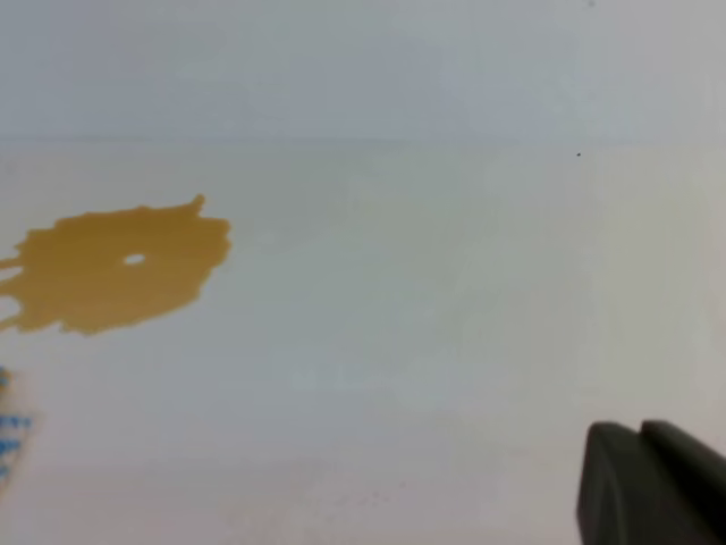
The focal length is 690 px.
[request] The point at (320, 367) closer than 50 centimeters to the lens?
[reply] Yes
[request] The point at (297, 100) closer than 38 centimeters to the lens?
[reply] No
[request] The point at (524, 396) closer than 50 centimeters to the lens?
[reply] Yes
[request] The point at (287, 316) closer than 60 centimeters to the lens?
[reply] Yes
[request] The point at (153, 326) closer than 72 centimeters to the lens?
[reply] Yes
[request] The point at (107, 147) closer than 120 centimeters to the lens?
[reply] Yes
